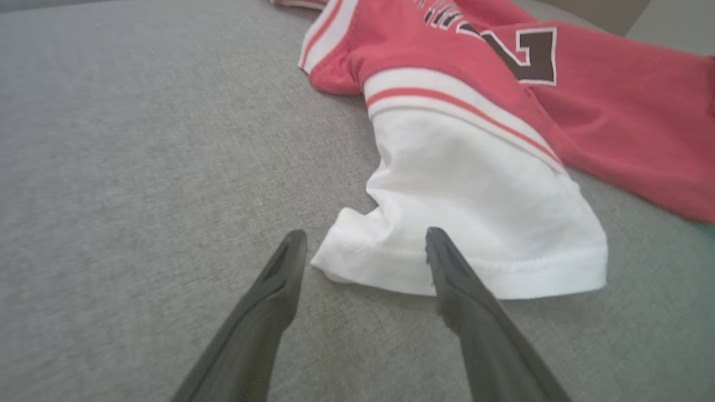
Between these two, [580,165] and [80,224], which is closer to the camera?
[80,224]

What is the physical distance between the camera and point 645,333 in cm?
13.5

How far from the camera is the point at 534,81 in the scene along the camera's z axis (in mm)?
216

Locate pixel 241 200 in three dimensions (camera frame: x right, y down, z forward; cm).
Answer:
(-4.8, 0.0, 12.7)

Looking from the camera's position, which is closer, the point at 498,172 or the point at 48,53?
the point at 498,172

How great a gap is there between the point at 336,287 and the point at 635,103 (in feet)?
0.817

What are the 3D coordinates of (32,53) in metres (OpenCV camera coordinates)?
(-0.187, -0.085, 0.170)

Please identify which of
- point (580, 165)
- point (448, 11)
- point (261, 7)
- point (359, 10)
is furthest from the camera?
point (261, 7)

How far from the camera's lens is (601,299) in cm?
13.8

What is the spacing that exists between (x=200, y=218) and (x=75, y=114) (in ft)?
0.293

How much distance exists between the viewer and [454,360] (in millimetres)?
108

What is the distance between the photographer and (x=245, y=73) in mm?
180

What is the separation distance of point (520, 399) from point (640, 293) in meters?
0.149

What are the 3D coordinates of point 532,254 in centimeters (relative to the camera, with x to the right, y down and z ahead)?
(7.3, 2.2, 12.3)

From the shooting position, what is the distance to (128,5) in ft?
0.747

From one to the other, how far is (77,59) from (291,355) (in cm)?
20.3

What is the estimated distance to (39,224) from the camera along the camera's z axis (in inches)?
4.20

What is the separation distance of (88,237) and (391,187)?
0.115 m

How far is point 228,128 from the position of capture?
0.492 ft

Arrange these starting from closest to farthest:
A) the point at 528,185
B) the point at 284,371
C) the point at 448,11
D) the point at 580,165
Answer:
the point at 284,371, the point at 528,185, the point at 580,165, the point at 448,11

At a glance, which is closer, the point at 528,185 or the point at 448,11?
the point at 528,185

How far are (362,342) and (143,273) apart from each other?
0.079m

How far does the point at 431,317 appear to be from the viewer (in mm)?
114
